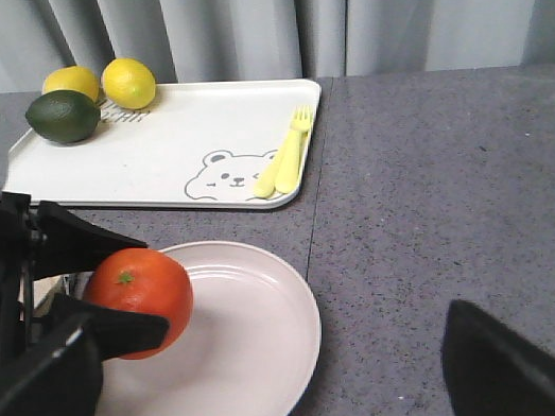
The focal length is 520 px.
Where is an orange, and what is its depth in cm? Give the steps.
Position in the image: (138, 300)
Endpoints: (113, 253), (173, 343)
Apparent span = sqrt((173 - 113)^2 + (343 - 253)^2) = 108 px
True span: about 7.0 cm
Depth = focal length * true span / apparent span = 520 * 7.0 / 108 = 33.7 cm
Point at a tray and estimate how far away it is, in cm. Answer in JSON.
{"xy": [175, 141], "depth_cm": 64.2}
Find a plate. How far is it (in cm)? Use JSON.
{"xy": [239, 384], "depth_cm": 36.8}
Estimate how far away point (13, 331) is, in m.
0.249
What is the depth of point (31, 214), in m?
0.314
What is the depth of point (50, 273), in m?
0.348
